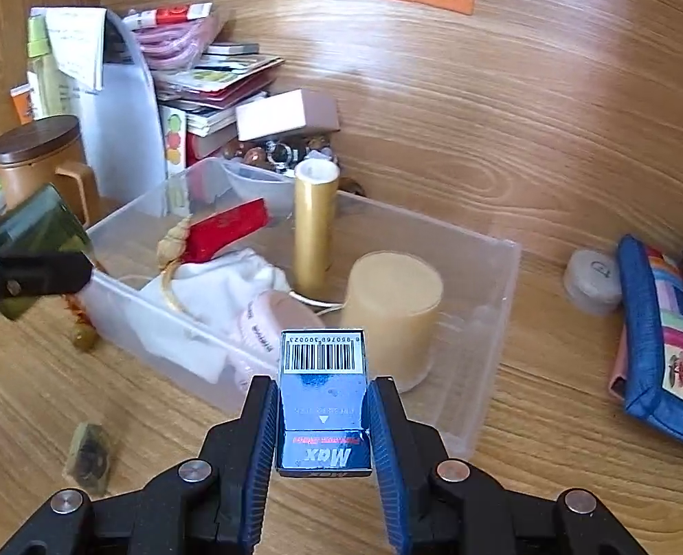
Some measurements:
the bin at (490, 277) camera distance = 285 mm
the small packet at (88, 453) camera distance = 182 mm
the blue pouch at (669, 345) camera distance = 223 mm
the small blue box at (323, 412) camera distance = 117 mm
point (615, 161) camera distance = 315 mm
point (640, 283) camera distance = 281 mm
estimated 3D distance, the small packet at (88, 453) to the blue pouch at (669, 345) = 363 mm
